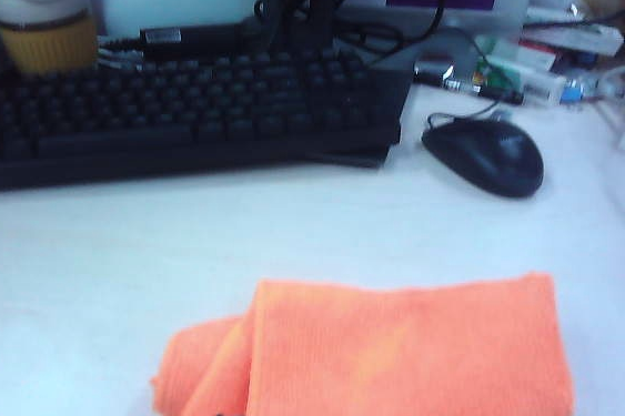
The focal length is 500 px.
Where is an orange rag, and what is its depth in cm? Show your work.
Position in the image: (362, 387)
Opposite edges: (156, 389), (570, 377)
Apparent span = √((570 - 156)² + (389 - 377)²) = 414 px
Actual span ≈ 16.5 cm
Distance from the camera = focal length × actual span / apparent span = 500 × 16.5 / 414 = 19.9 cm
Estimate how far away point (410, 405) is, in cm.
20.0
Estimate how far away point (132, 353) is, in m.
0.266
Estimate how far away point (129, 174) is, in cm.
40.6
